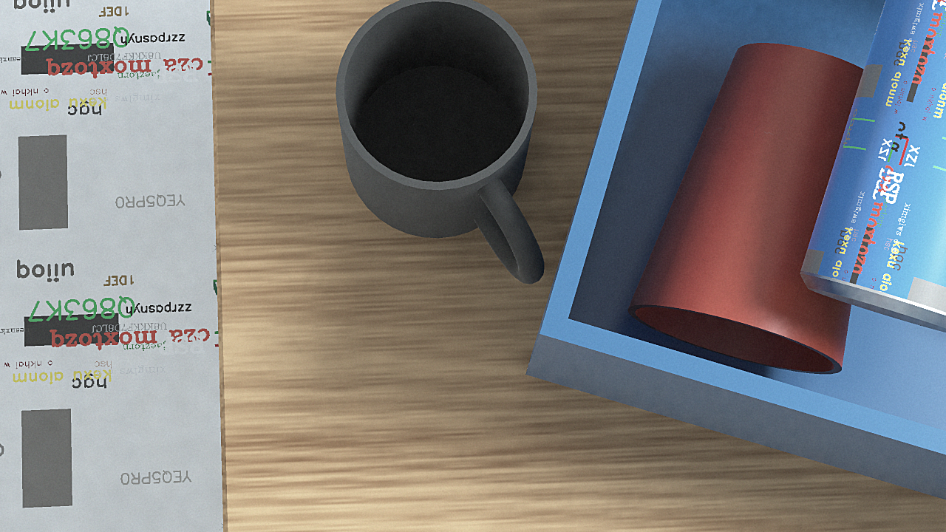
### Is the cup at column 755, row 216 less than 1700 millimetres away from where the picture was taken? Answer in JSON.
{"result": true}

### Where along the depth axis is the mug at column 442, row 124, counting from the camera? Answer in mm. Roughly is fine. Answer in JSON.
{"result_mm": 952}

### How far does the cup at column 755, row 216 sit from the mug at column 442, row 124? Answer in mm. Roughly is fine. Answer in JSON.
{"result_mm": 148}

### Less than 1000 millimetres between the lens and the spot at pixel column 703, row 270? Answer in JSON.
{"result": true}

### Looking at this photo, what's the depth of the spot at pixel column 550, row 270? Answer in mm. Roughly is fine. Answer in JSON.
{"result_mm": 948}

